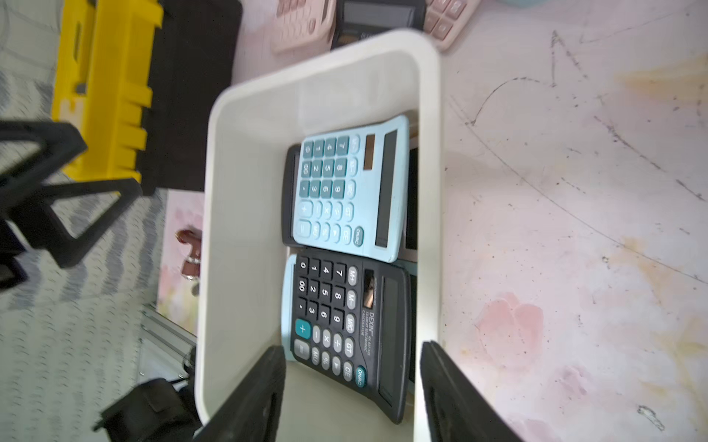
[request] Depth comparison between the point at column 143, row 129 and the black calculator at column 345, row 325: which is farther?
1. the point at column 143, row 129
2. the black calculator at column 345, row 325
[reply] 1. the point at column 143, row 129
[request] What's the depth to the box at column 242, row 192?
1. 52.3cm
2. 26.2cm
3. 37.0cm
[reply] 2. 26.2cm
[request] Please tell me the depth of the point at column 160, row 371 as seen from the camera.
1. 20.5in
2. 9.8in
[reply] 1. 20.5in
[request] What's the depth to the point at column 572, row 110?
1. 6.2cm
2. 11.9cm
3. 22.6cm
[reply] 3. 22.6cm
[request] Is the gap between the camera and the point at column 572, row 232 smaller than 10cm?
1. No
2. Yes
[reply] 1. No
